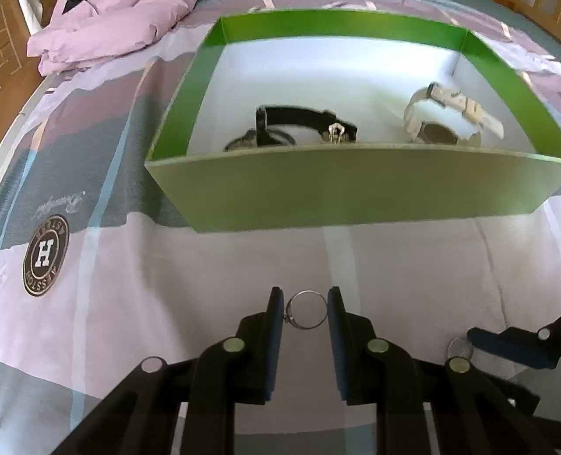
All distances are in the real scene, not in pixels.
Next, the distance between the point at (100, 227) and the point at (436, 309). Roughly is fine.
10 inches

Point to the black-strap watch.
(299, 120)

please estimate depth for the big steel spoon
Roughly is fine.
big steel spoon not visible

